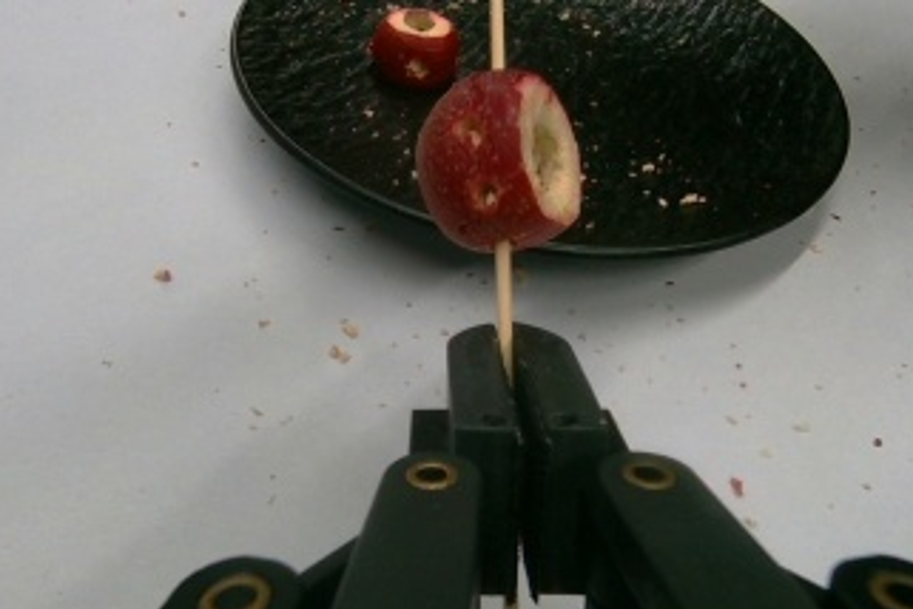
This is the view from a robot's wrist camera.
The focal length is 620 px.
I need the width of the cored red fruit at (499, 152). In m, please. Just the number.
0.024
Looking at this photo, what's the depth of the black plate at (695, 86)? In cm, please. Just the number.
22.8
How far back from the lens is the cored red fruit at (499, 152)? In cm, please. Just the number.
8.4
